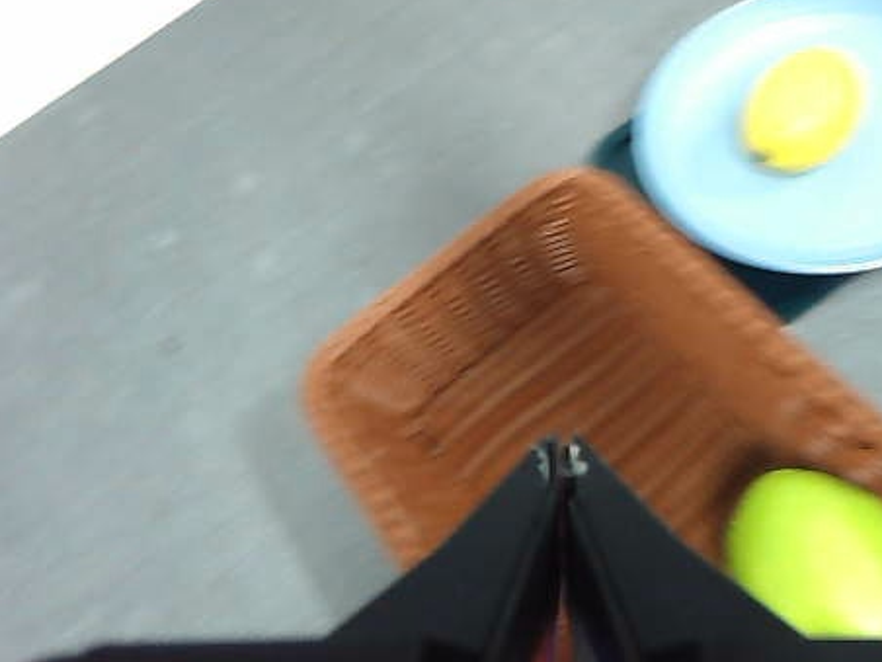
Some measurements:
To centre the green apple by trimming the frame, which side should I trim, left or right? Left
Pulling the green apple toward the side edge of the photo it's closest to: right or left? Right
